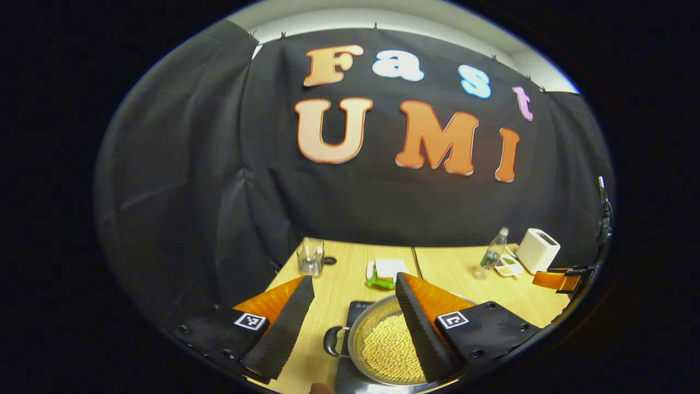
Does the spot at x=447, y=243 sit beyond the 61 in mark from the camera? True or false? false
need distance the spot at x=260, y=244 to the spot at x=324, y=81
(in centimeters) roughly 89.4 cm
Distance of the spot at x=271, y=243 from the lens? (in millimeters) Roughly 780 mm.
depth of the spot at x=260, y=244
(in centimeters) Estimated at 78.2 cm.
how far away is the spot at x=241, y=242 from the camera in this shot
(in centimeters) Somewhere near 67.5 cm.
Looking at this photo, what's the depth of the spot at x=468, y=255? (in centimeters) 56.4 cm from the camera.
